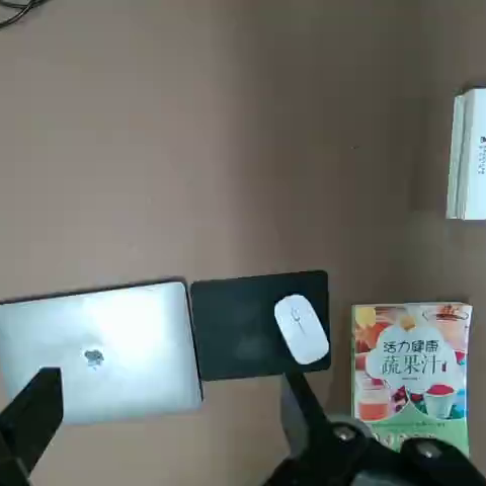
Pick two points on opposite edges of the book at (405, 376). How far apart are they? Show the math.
True size: about 17.3 cm
Endpoints: (352, 376), (464, 378)
Apparent size = sqrt((464 - 352)^2 + (378 - 376)^2) = 112 px
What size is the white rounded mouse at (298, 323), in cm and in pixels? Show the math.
True size: about 11.1 cm
Endpoints: (286, 296), (315, 360)
Apparent size = sqrt((315 - 286)^2 + (360 - 296)^2) = 70 px
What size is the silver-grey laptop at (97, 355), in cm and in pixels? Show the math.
True size: about 29.8 cm
Endpoints: (2, 368), (192, 344)
Apparent size = sqrt((192 - 2)^2 + (368 - 344)^2) = 192 px
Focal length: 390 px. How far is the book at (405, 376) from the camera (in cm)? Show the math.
Depth = focal length * true size / apparent size = 390 * 17.3 / 112 = 60.2 cm
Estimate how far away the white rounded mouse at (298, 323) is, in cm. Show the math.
Depth = focal length * true size / apparent size = 390 * 11.1 / 70 = 61.8 cm
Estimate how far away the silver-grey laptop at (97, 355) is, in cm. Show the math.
Depth = focal length * true size / apparent size = 390 * 29.8 / 192 = 60.5 cm
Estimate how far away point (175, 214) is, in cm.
57.5
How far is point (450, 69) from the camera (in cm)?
54.1
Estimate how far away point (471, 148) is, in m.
0.526
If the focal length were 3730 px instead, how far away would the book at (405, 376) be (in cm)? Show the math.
Depth = focal length * true size / apparent size = 3730 * 17.3 / 112 = 576.2 cm
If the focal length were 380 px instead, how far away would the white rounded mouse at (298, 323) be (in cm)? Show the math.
Depth = focal length * true size / apparent size = 380 * 11.1 / 70 = 60.3 cm
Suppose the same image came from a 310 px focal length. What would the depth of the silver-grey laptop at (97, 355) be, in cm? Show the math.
Depth = focal length * true size / apparent size = 310 * 29.8 / 192 = 48.1 cm
